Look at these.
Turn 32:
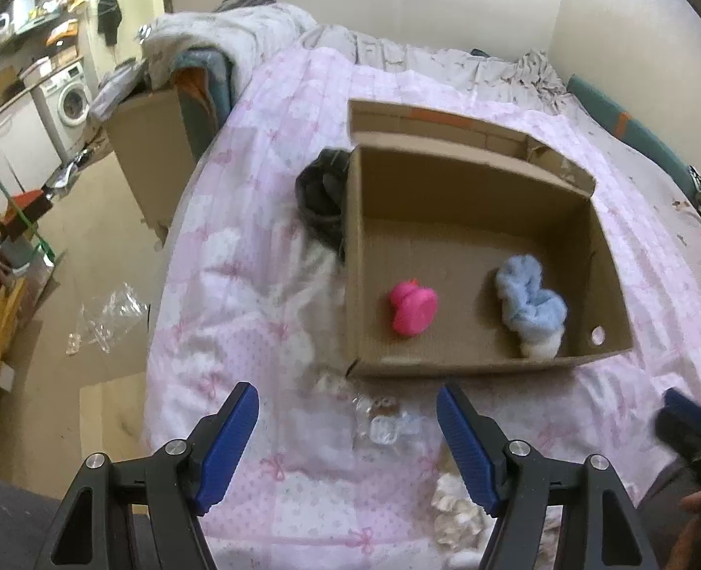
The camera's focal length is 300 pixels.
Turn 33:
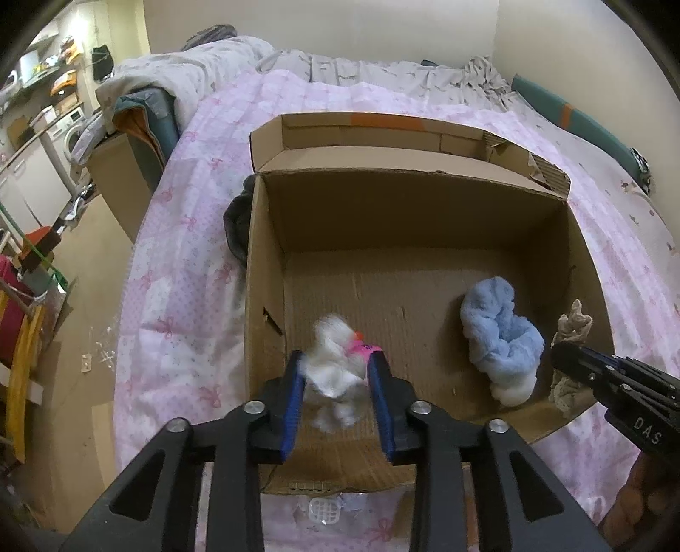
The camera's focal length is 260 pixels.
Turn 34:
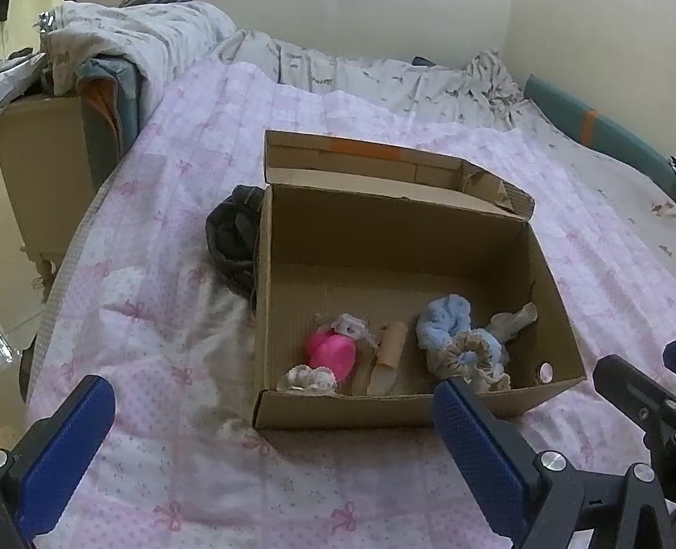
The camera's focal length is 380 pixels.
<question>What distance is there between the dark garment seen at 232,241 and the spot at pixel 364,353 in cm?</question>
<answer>18.5</answer>
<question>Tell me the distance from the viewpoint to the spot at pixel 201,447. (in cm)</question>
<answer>25.3</answer>
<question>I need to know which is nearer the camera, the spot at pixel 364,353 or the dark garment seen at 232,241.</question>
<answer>spot at pixel 364,353</answer>
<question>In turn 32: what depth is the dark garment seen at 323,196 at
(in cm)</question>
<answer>34.3</answer>
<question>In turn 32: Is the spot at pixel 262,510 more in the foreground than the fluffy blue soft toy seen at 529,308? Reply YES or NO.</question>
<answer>YES</answer>
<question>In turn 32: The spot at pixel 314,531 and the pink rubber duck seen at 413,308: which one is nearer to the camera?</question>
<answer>spot at pixel 314,531</answer>
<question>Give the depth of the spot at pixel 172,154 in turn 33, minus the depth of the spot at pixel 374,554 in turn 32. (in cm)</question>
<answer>16.4</answer>
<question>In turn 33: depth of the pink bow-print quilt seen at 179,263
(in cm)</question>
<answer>24.9</answer>
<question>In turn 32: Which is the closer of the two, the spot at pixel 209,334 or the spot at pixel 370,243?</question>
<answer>spot at pixel 209,334</answer>
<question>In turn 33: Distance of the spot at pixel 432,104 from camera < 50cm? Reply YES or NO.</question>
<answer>NO</answer>
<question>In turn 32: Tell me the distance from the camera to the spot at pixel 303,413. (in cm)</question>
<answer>22.9</answer>
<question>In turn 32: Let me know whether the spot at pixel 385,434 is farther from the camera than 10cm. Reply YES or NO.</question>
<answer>YES</answer>
